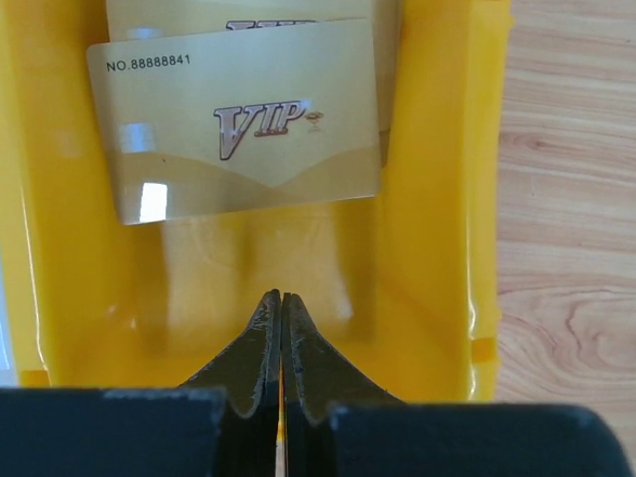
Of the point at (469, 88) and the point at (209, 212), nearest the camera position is the point at (469, 88).
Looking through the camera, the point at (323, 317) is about 19.8 cm away.
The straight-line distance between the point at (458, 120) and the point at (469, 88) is 0.8 cm.
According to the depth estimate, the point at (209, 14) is 13.6 cm from the camera.
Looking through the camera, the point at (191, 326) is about 19.1 cm away.
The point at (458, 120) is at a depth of 11.8 cm.
